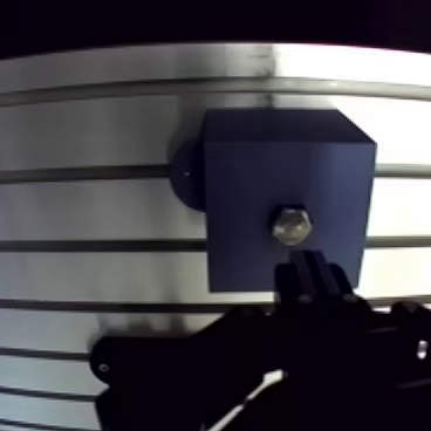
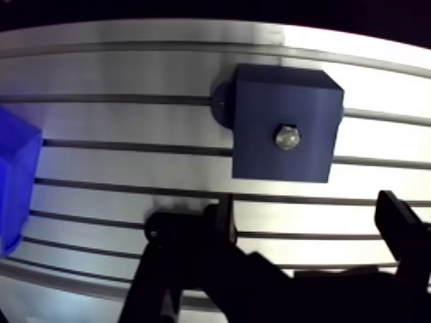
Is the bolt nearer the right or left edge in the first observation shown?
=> right
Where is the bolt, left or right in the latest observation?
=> right
